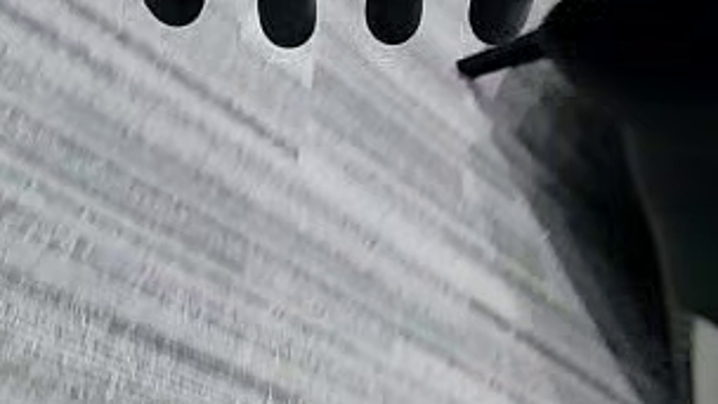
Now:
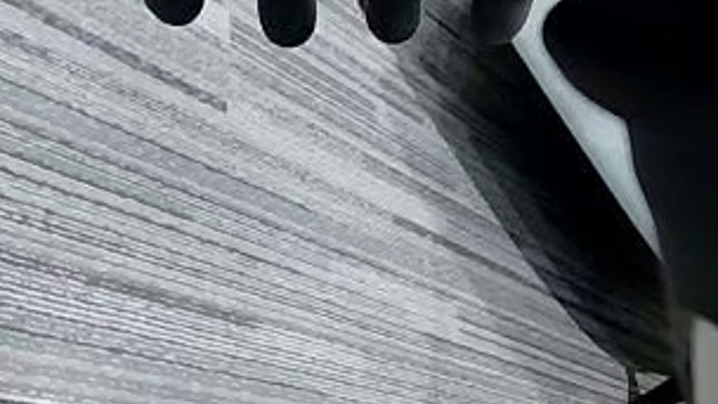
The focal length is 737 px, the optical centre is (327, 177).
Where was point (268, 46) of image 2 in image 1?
[358, 101]
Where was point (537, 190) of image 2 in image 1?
[641, 299]
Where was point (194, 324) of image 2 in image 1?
[226, 397]
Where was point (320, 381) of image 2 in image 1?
out of view
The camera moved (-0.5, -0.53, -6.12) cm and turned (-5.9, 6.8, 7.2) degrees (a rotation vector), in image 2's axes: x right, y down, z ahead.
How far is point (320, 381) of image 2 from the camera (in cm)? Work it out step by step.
Match in image 1: out of view, so can't triangulate
Depth by eye: about 54.6 cm
